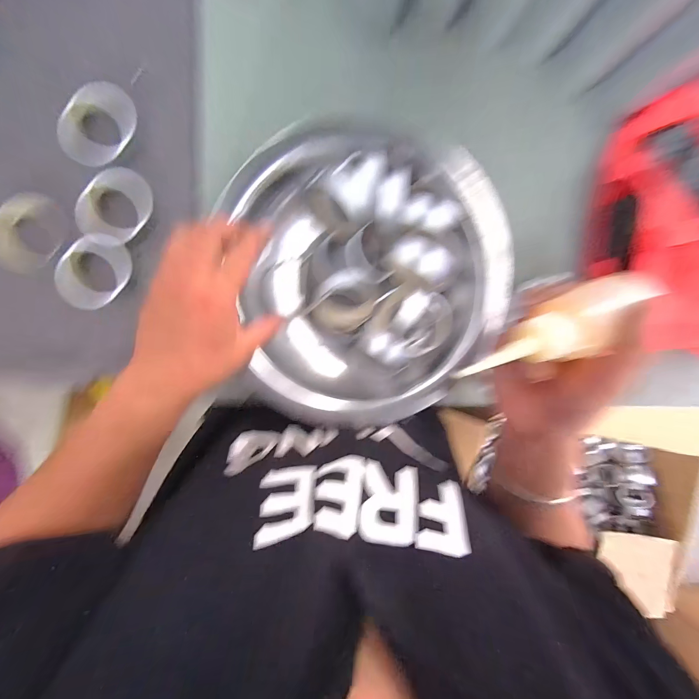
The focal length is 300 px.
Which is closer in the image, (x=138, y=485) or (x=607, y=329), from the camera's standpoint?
(x=607, y=329)

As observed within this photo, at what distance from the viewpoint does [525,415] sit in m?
0.25

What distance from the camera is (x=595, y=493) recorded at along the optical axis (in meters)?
0.92

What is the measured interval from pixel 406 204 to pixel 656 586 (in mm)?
1217

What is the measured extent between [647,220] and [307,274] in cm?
39.0

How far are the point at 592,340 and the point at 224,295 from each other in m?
0.27

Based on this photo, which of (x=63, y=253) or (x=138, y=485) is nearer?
(x=138, y=485)

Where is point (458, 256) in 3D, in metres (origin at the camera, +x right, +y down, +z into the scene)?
(0.125, -0.107, 0.341)

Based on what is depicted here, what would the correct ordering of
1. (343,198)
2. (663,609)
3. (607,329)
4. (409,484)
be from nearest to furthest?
(607,329) < (409,484) < (343,198) < (663,609)

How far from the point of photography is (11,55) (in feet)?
0.99

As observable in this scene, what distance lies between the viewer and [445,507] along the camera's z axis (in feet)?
0.80

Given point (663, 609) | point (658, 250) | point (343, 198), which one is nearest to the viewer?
point (343, 198)

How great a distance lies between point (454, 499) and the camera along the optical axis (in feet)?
0.81

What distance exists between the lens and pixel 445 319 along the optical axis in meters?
0.34

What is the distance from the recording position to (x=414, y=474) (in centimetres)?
25.4

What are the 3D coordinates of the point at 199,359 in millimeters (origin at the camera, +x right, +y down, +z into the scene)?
(-113, 7, 222)

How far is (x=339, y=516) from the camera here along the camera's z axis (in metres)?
0.23

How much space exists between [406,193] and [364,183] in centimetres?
4.3

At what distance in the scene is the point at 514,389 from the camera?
24.9 centimetres

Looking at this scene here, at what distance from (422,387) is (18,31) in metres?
0.56

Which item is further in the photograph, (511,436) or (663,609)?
(663,609)

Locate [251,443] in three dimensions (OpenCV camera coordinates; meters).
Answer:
(-0.103, 0.100, 0.314)
